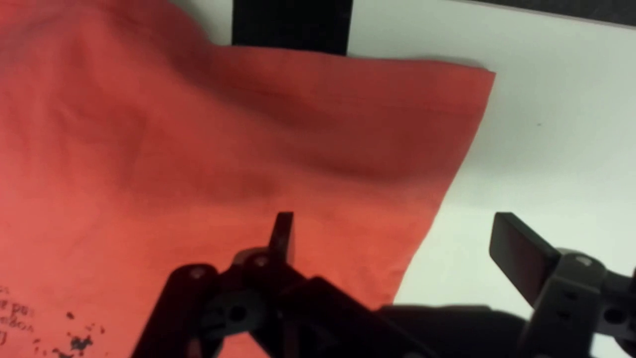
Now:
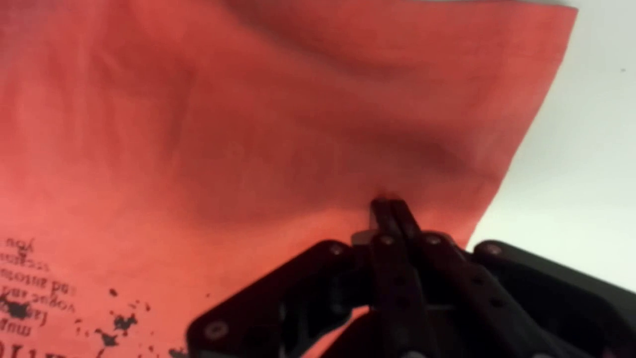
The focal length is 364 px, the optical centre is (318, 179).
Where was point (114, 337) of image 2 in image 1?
[71, 356]
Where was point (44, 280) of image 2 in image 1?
[5, 302]
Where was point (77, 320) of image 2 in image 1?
[36, 340]
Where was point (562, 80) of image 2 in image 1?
[487, 130]
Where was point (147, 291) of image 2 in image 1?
[104, 312]
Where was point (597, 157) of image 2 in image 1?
[520, 197]
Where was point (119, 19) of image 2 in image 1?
[77, 67]
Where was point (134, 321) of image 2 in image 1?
[89, 342]
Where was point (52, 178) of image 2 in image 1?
[13, 207]
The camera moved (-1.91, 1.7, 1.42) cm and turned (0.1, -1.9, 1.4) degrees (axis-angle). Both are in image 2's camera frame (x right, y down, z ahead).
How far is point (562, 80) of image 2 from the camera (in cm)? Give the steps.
Match in image 1: (487, 130)
Lens distortion: small
Without the rotation = (487, 130) rotated by (-0.1, 1.9, -1.4) degrees = (501, 126)
Parallax in x = 501 - 562 = -61 px
Pixels from centre = 501 - 318 = 183 px
Depth = (focal length × move right - pixels from centre × move ahead) / parallax = (364 × (-1.91) - 183 × 1.42) / (-61) = (-695.24 - 259.86) / (-61) = -955.1 / (-61) = 15.7 cm
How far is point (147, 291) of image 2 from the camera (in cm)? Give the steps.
Match in image 1: (104, 312)
Lens distortion: small
Without the rotation = (104, 312) rotated by (-0.1, 1.9, -1.4) degrees = (123, 315)
Parallax in x = 123 - 147 = -24 px
Pixels from centre = 123 - 318 = -195 px
Depth = (focal length × move right - pixels from centre × move ahead) / parallax = (364 × (-1.91) - (-195) × 1.42) / (-24) = (-695.24 - (-276.9)) / (-24) = -418.34 / (-24) = 17.4 cm
